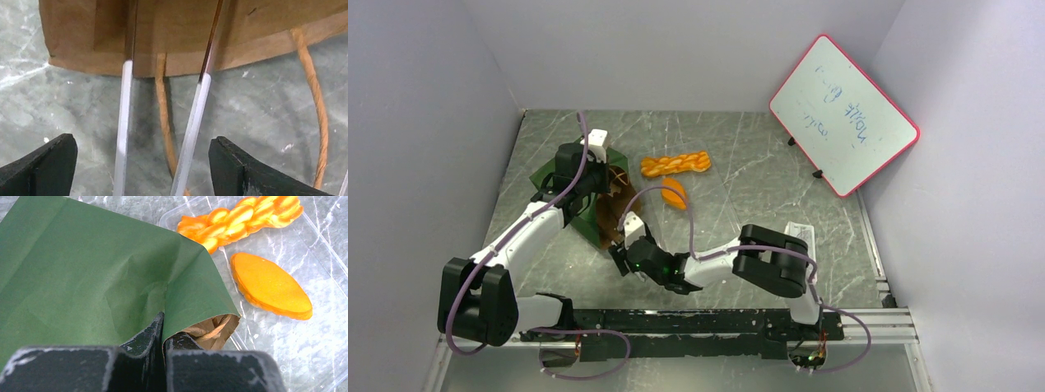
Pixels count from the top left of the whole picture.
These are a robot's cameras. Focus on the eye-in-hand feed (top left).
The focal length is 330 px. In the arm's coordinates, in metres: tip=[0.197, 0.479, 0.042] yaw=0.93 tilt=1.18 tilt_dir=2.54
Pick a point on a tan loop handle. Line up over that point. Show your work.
Tan loop handle: at (317, 98)
Where the gripper would land: (149, 155)
Offset right in the image ≈ 0.094 m
Offset up in the image ≈ 0.031 m
Image right, in the arm's axes = (cos(yaw), sin(yaw)) = (cos(0.93), sin(0.93)) = (0.598, 0.802)
Image up, in the arm's axes = (-sin(yaw), cos(yaw)) = (-0.802, 0.598)
Move = offset right · image right + offset up · image up = 0.094 · (0.598, 0.802) + 0.031 · (-0.802, 0.598) = (0.031, 0.094) m
Target = tip + move = (0.197, 0.479) + (0.031, 0.094) = (0.228, 0.573) m
Length of the move = √(0.031² + 0.094²) = 0.099 m
Lined up before moving (within 0.02 m)? 0.099 ≥ 0.02, so no
